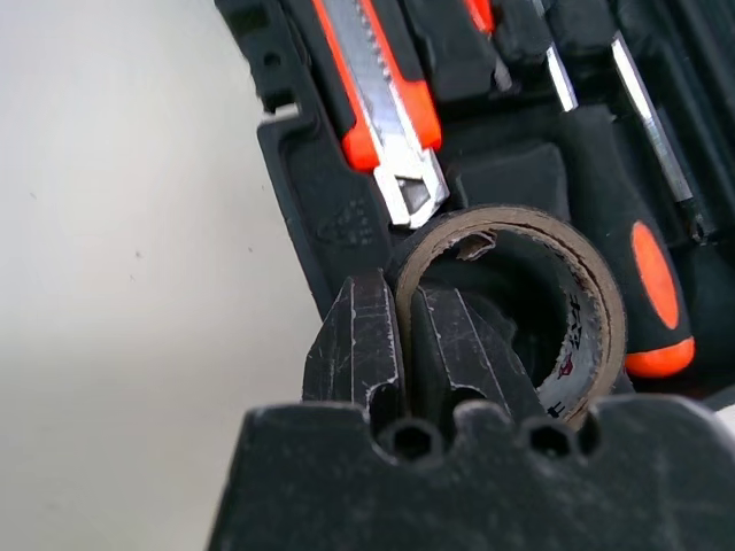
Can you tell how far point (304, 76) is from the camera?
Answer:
roughly 13.1 centimeters
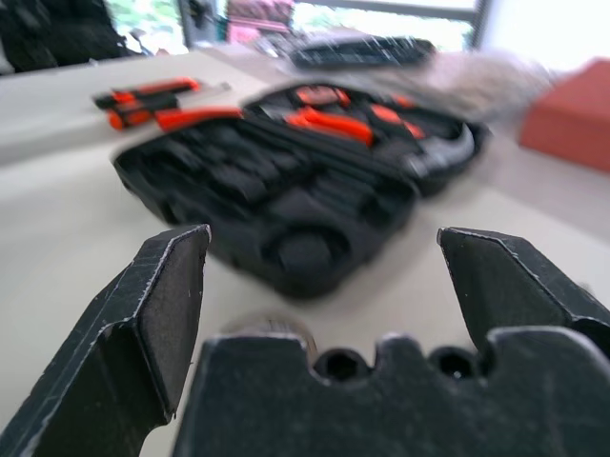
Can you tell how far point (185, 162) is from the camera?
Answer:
roughly 33.5 centimeters
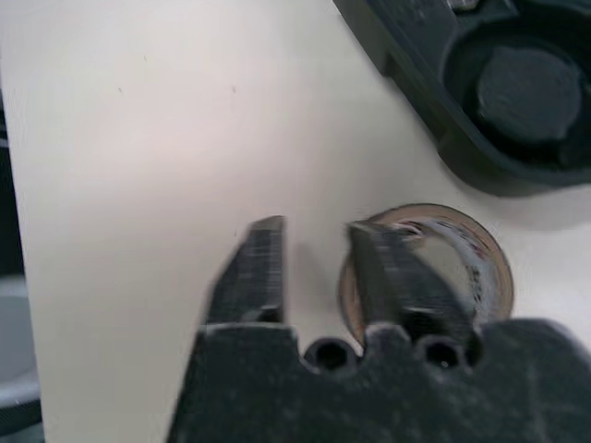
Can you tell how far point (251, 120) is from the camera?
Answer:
roughly 13.4 centimeters
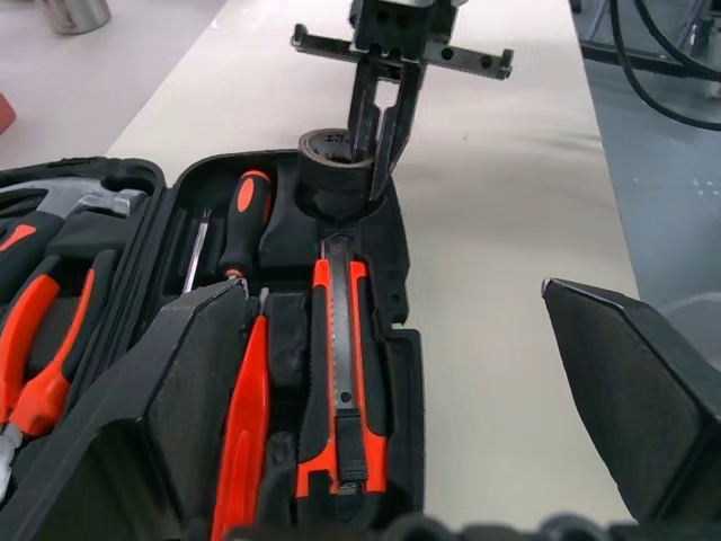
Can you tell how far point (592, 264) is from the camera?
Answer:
roughly 26.2 centimeters
